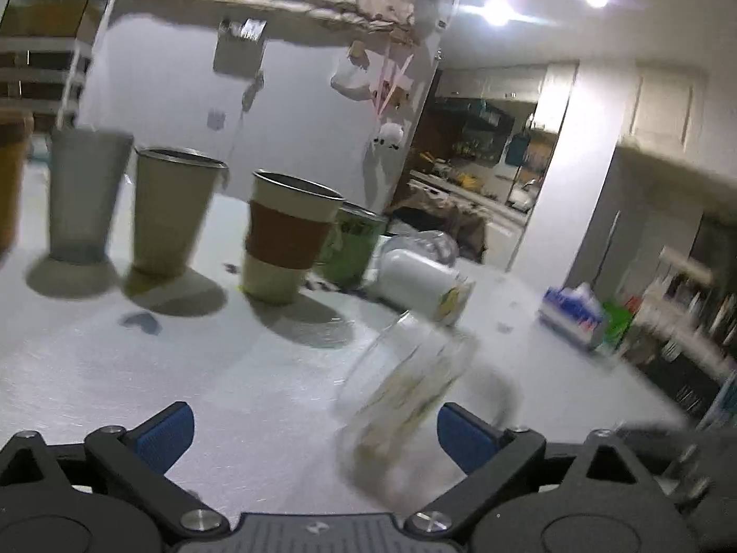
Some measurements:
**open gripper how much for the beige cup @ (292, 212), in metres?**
0.063 metres

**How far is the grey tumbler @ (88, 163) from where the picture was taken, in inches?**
10.0 inches

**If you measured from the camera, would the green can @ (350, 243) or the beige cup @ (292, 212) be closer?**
The beige cup

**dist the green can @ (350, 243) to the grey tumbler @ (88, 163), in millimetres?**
278 millimetres

